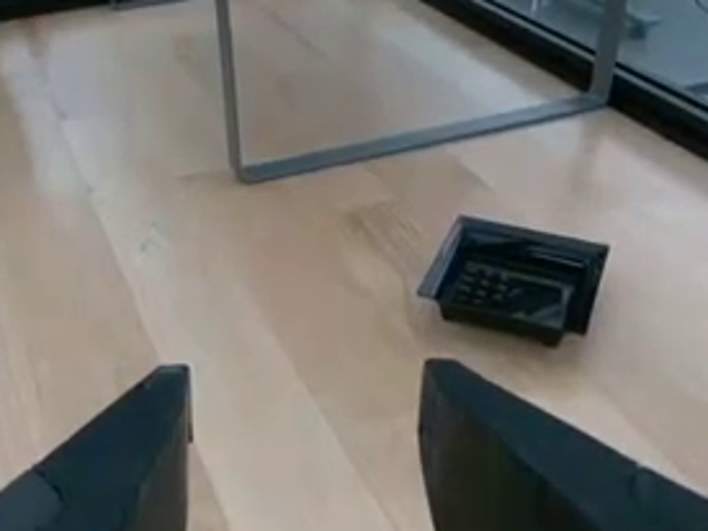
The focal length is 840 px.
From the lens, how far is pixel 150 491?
7.3cm

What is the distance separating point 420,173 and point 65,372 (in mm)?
216

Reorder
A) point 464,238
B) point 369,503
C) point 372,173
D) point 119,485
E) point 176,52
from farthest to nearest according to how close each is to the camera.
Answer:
point 176,52
point 372,173
point 464,238
point 369,503
point 119,485

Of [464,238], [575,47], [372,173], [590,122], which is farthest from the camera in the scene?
[575,47]

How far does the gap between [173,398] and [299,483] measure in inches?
7.50

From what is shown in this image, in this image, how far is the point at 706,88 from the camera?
8.639 feet

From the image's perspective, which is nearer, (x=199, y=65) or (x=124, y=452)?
(x=124, y=452)

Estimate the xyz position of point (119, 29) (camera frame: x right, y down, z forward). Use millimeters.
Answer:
(-181, -182, 621)

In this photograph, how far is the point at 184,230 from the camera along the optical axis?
1.289ft

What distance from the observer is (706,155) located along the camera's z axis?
45.9 cm

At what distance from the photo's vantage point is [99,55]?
57.6cm

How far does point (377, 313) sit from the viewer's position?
34.7cm

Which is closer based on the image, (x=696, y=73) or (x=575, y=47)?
(x=575, y=47)

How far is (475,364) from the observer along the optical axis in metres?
0.325

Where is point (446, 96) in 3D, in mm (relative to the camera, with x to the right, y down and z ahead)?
(54, -103, 520)

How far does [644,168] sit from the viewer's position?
0.453m

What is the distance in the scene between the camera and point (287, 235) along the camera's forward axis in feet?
1.285

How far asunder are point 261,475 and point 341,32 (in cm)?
41.4

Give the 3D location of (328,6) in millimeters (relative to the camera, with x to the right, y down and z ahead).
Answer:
(-22, -205, 661)

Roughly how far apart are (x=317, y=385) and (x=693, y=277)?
17.3 cm

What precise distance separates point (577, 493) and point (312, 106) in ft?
1.484

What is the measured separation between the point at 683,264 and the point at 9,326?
28.9 centimetres

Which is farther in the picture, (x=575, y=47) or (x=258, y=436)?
(x=575, y=47)
